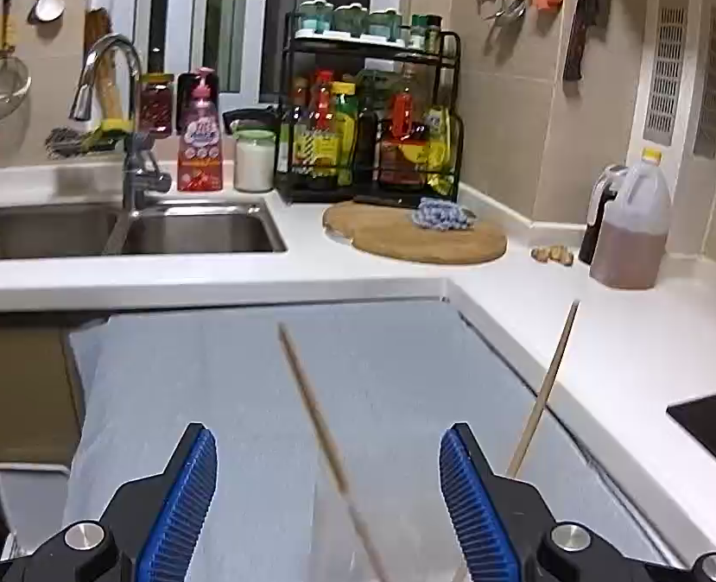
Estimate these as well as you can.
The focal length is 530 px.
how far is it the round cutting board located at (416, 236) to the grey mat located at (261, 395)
47.9 cm
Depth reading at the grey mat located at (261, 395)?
56.8 cm
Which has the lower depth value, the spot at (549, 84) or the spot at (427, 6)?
the spot at (549, 84)
